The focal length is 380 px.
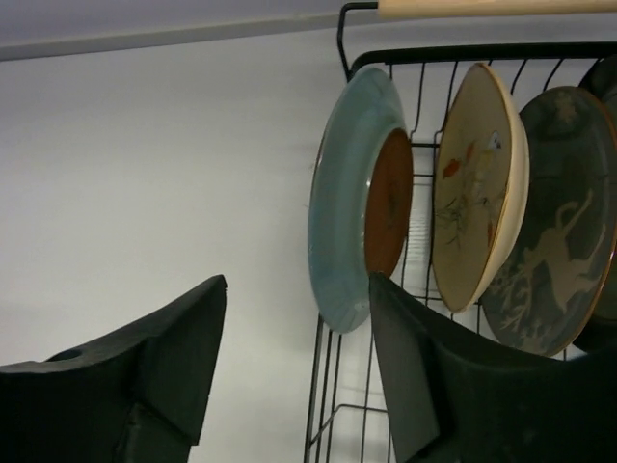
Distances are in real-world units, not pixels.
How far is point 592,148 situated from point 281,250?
30.2 cm

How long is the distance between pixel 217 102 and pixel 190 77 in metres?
0.060

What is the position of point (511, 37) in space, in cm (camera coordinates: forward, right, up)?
(44.1, 23.5, 23.1)

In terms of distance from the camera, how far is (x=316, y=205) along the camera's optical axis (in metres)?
0.235

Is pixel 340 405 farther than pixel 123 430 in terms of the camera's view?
Yes

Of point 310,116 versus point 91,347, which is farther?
point 310,116

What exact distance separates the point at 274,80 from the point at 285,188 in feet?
0.488

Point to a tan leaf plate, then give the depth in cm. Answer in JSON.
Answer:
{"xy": [477, 183], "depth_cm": 31.7}

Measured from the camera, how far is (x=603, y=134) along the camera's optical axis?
0.747 ft

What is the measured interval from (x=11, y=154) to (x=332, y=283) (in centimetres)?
54.9

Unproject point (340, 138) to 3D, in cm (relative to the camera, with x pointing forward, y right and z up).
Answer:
(24.9, 2.0, 6.2)

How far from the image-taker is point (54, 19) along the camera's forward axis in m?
0.538

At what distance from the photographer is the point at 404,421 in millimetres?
98

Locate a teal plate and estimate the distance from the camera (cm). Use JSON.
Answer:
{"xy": [339, 207], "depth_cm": 24.7}

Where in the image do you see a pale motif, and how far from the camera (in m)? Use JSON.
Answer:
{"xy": [557, 246], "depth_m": 0.279}

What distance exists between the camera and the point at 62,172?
0.519 m

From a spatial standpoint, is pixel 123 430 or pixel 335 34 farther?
pixel 335 34

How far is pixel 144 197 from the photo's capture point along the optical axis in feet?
1.602

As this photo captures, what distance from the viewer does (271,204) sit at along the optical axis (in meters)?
0.456

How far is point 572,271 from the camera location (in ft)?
0.841
